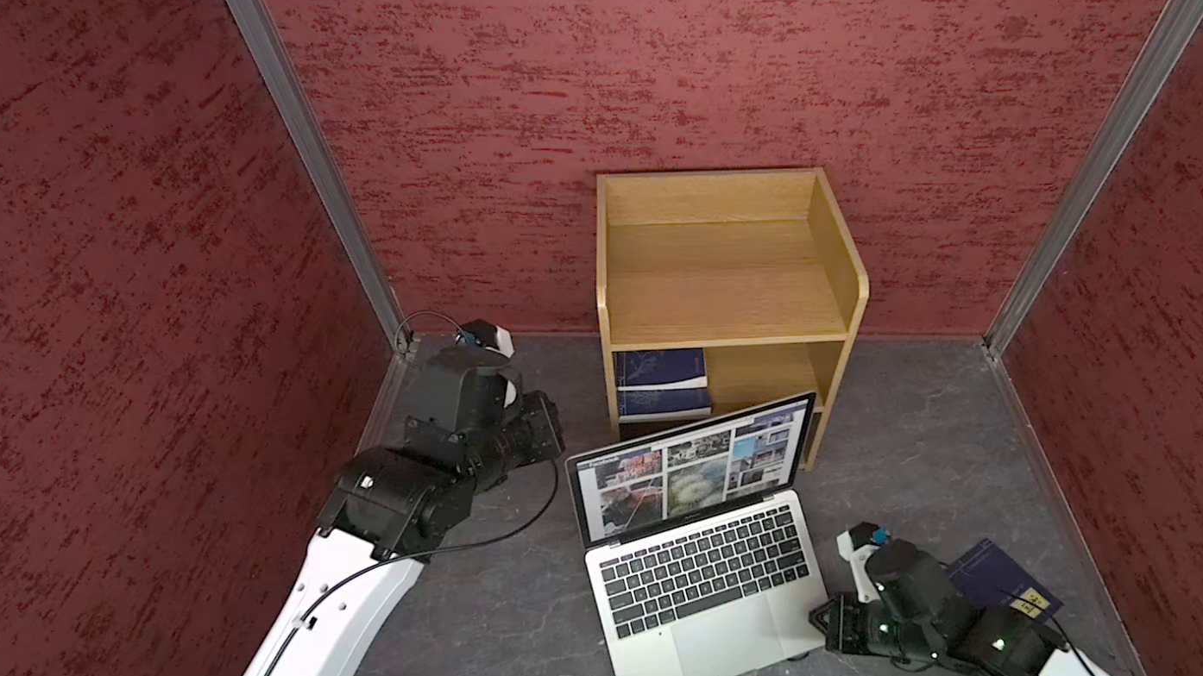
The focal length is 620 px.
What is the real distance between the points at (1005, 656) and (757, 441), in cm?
33.2
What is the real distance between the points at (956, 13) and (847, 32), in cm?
14.0
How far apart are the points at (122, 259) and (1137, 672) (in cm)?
136.0
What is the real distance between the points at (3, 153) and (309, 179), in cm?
46.2
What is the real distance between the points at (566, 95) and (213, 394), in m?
0.609
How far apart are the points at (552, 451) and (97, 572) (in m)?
0.464
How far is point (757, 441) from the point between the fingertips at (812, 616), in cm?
23.9
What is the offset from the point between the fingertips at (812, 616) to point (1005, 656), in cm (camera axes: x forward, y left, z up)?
-24.6, -11.4, 5.3
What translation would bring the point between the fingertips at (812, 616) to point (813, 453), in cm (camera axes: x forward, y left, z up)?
21.2, -4.9, 18.7
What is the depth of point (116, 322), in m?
0.629
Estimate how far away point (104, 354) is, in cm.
61.8
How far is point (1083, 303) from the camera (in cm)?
102.4
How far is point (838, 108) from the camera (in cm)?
91.3
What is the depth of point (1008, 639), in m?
0.556
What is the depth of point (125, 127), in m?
0.637
